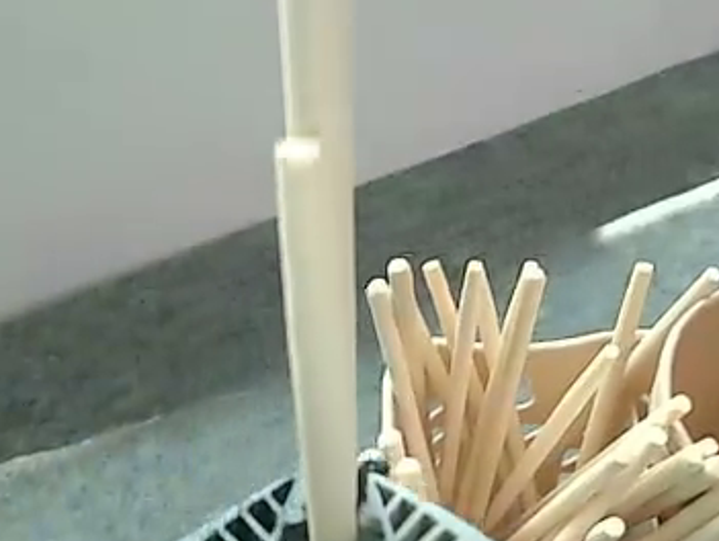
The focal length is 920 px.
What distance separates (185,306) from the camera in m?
0.500

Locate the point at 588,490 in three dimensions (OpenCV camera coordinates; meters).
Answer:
(0.054, 0.052, 0.213)

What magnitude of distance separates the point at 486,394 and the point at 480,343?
1.5 centimetres

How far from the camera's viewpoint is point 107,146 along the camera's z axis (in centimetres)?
46.6

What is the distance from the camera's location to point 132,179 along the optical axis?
485 mm

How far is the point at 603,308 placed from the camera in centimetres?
47.6

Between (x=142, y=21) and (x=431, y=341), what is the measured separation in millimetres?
246

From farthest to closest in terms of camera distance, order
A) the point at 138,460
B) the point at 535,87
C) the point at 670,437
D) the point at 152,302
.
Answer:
the point at 535,87
the point at 152,302
the point at 138,460
the point at 670,437

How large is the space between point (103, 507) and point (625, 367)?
0.274m

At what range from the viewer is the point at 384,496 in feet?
0.429

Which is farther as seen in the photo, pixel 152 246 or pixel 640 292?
pixel 152 246

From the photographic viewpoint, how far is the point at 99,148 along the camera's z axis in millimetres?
465

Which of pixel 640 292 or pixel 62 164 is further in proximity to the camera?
pixel 62 164

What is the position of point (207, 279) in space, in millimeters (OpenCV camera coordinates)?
(-84, 5, 512)

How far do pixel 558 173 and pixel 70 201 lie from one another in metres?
0.274

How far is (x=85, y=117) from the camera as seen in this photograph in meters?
0.451

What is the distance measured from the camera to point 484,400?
260 mm

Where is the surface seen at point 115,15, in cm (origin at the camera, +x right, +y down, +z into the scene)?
(-10.8, -11.2, 42.3)

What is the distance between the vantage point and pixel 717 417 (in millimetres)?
269

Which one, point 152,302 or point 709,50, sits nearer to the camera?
point 152,302

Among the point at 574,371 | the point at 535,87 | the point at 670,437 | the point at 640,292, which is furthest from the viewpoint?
the point at 535,87

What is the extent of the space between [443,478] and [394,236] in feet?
0.886

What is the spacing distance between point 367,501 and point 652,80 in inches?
20.55
